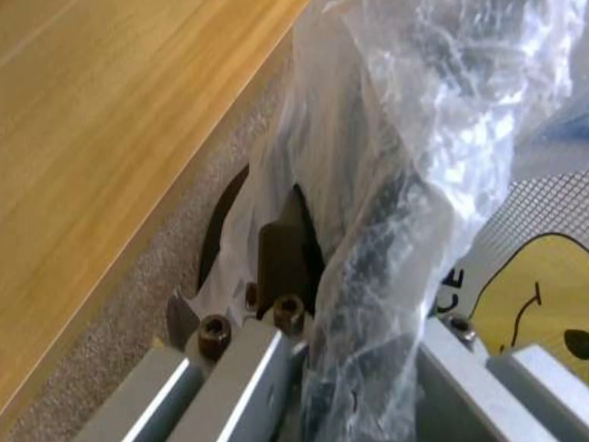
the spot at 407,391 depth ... 8.9cm.
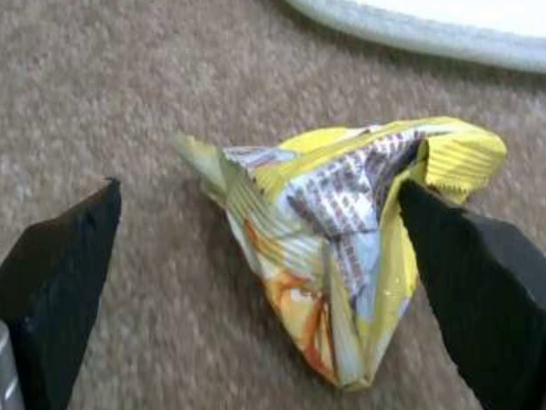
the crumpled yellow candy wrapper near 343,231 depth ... 13.3cm.
